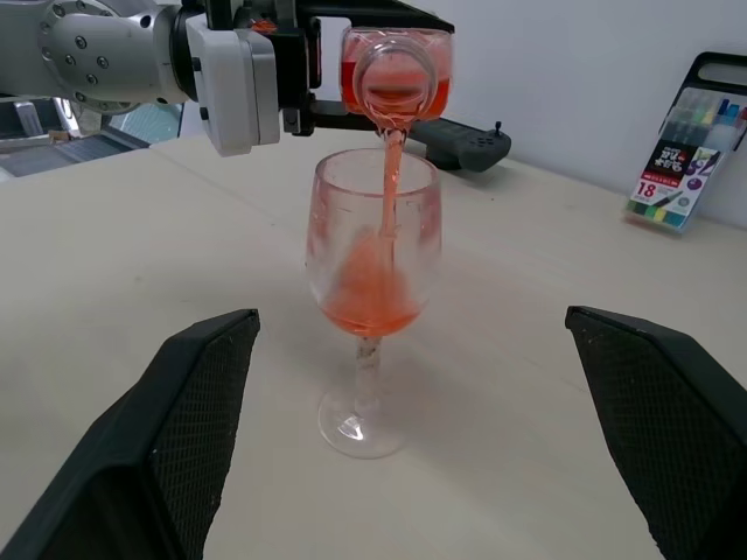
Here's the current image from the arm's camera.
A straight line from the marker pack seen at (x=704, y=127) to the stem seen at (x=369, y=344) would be four hundred eighty-one millimetres long.
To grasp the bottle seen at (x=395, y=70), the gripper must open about fifty-two millimetres.
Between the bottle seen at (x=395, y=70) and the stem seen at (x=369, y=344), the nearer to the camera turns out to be the bottle.
